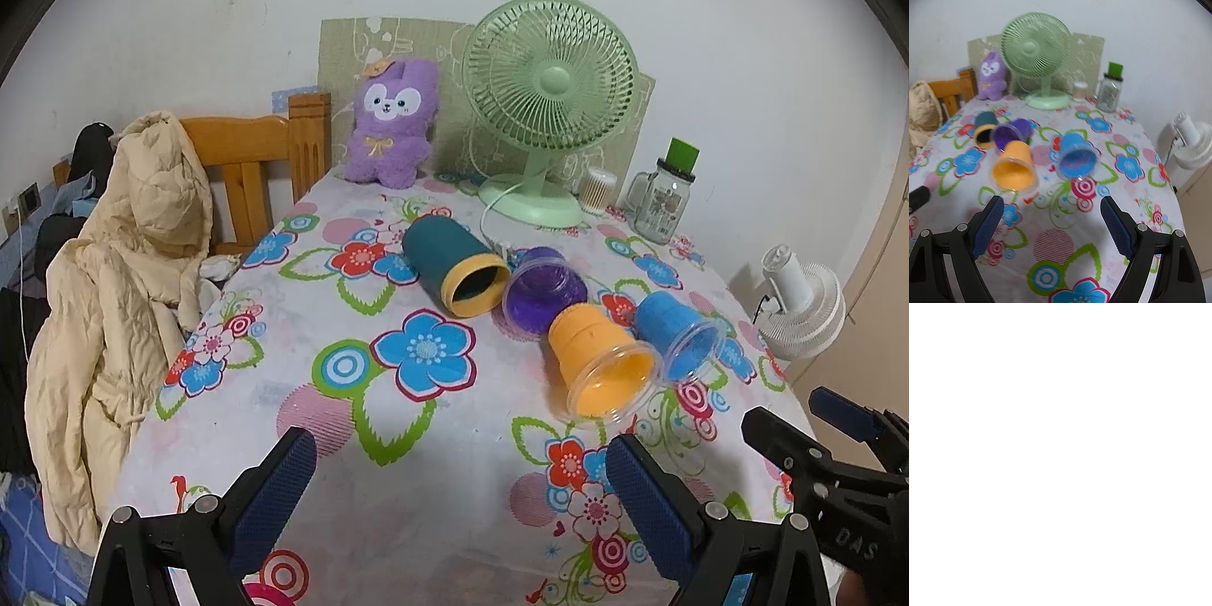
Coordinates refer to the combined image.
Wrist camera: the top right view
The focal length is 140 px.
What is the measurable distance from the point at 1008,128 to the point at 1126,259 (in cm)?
35.5

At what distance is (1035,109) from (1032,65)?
0.162m

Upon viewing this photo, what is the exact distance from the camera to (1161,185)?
0.275 m

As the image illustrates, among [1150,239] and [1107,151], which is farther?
[1107,151]

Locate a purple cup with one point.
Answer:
[1013, 133]

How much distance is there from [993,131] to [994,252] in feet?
0.750

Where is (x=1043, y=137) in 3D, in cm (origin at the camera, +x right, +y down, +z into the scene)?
(-4.3, -3.4, 35.9)

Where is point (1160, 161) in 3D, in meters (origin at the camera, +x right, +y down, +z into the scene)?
(0.288, 0.024, 0.338)

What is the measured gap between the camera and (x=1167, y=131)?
2.222 ft

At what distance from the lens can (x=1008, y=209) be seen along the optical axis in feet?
0.703

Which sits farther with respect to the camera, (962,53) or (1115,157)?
(962,53)

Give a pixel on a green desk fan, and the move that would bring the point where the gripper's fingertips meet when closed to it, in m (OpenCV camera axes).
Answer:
(1035, 50), offset (-0.054, -0.316, 0.185)

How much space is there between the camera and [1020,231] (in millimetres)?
189

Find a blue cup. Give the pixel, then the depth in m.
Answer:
(1078,157), 0.305 m

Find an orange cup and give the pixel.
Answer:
(1015,166)

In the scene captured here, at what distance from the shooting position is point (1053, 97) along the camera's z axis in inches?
20.09

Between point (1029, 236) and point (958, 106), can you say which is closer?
point (1029, 236)

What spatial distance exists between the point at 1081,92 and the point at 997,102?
336 mm

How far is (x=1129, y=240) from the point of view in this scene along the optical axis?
0.064 meters

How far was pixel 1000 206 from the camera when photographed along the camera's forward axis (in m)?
0.103

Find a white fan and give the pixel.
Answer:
[1193,142]

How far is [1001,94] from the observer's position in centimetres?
53.1
